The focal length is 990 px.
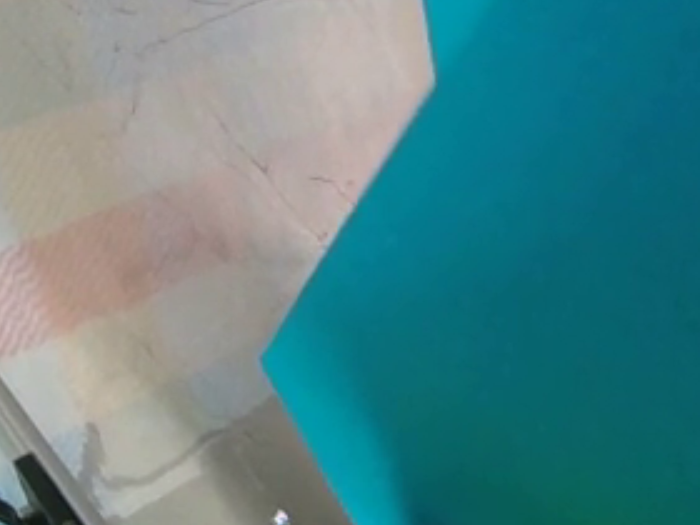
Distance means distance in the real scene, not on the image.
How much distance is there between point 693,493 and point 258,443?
0.430ft

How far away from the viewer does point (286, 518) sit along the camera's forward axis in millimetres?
207

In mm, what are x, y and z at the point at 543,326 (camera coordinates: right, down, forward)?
(16, 5, 83)

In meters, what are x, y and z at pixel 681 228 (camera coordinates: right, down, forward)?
(0.024, -0.002, 0.070)

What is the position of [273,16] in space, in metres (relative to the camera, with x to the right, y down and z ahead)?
(-0.010, -0.031, 0.124)

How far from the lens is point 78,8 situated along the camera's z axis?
0.18m

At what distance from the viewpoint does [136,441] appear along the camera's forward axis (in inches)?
11.82

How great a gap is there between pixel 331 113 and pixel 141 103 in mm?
66

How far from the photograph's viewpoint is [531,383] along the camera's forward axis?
8.6 centimetres

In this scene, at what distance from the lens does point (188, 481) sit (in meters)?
0.26

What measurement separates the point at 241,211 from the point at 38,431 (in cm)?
35.8

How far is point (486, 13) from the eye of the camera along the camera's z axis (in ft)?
0.26

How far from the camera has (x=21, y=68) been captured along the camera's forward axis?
23.6cm

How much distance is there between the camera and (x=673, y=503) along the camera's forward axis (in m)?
0.08

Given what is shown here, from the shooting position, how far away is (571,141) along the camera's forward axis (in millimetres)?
75
